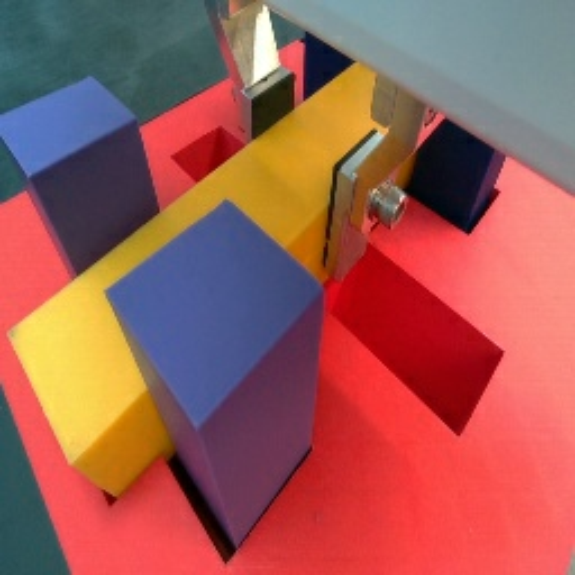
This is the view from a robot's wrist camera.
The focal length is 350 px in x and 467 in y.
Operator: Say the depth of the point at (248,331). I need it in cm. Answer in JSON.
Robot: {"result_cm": 6}
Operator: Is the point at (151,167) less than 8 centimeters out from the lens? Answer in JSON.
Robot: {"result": false}
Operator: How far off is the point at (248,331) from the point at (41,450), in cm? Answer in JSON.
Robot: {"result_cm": 9}
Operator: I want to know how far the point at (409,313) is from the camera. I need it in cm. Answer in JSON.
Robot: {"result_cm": 15}
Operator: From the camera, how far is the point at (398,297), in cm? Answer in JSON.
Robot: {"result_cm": 15}
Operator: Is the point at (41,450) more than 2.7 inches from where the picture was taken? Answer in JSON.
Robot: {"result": true}
